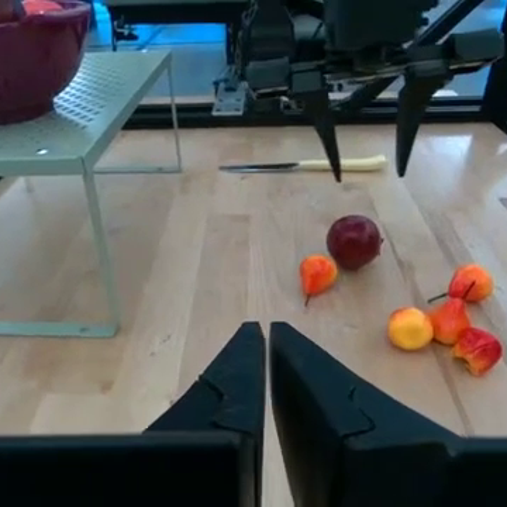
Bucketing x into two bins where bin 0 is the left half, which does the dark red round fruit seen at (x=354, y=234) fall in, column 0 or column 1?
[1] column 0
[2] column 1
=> 2
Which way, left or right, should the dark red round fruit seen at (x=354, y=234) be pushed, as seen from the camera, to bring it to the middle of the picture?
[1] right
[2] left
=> 2
